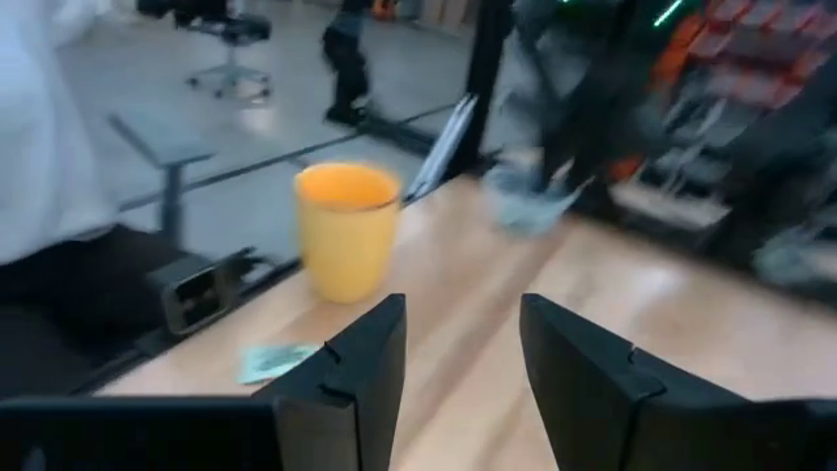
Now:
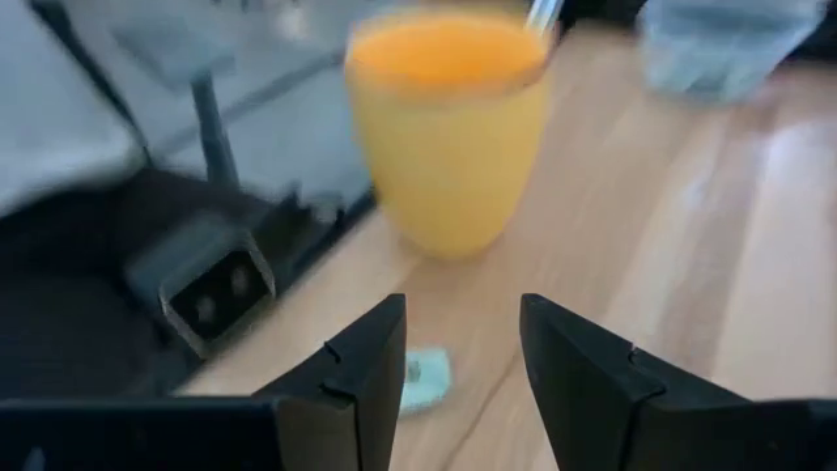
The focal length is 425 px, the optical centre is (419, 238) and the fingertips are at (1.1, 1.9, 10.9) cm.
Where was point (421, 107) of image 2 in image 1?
[330, 213]
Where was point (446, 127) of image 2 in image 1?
[341, 226]
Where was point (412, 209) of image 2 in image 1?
[319, 267]
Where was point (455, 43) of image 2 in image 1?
[356, 180]
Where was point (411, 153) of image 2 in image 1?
[323, 236]
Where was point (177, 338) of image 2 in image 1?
[166, 321]
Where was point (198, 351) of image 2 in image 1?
[176, 333]
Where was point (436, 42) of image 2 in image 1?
[346, 178]
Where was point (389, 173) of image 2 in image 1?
[311, 249]
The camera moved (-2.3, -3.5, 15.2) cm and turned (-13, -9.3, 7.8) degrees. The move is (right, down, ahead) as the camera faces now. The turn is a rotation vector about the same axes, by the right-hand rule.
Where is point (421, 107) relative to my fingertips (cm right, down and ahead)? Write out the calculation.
Same point in image 1: (330, 213)
Lens distortion: small, but there's too little parallax to triangulate reliably
Estimated depth ~ 15.8 cm
Right of the camera = (x - centre x) * depth / focal length = (421 - 419) * 15.8 / 425 = 0.1 cm
Down from the camera = (y - centre y) * depth / focal length = (107 - 238) * 15.8 / 425 = -4.9 cm
From the fingertips = (right, down, depth) - fingertips = (0.1, -4.9, 15.8) - (1.1, 1.9, 10.9) = (-1.0, -6.8, 4.9) cm
Between the fingers? no
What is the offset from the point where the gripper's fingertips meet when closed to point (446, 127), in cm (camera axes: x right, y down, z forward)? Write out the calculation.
Same point in image 1: (341, 226)
Lens distortion: small
With the camera's turn undone = (341, 226) rotated by (13, 9.3, -7.8) degrees = (402, 135)
Disparity in x = 402 - 446 = -44 px
Pixels from centre = 402 - 419 = -17 px
Depth = (focal length * move right - pixels from centre * move ahead) / disparity = (425 * (-2.3) - (-17) * 15.2) / (-44) = (-977.5 - (-258.4)) / (-44) = -719.1 / (-44) = 16.3 cm
Right of the camera = (x - centre x) * depth / focal length = (446 - 419) * 16.3 / 425 = 1.0 cm
Down from the camera = (y - centre y) * depth / focal length = (127 - 238) * 16.3 / 425 = -4.3 cm
From the fingertips = (right, down, depth) - fingertips = (1.0, -4.3, 16.3) - (1.1, 1.9, 10.9) = (-0.1, -6.2, 5.4) cm
Between the fingers? no
